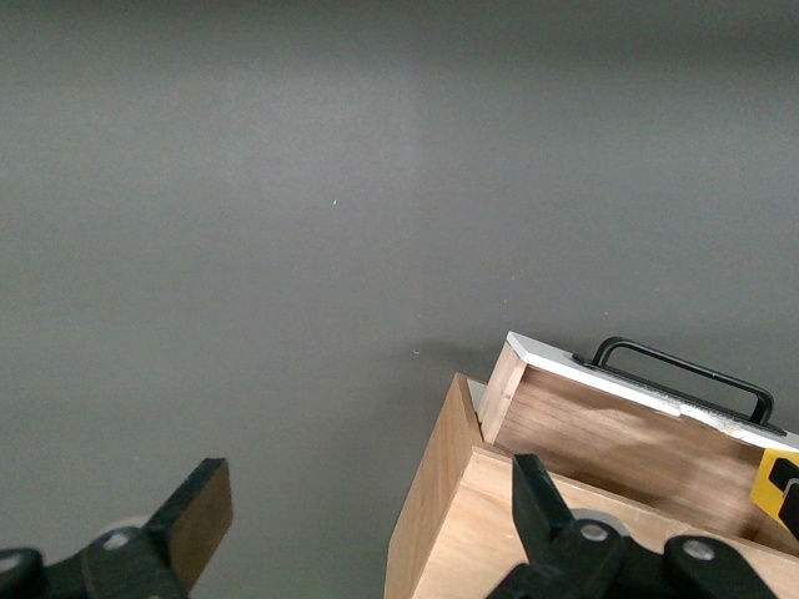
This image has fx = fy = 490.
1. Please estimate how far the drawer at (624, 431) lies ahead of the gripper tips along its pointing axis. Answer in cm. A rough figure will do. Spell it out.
Thirty centimetres.
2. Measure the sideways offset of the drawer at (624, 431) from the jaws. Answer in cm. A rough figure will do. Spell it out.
Right: twenty-three centimetres.
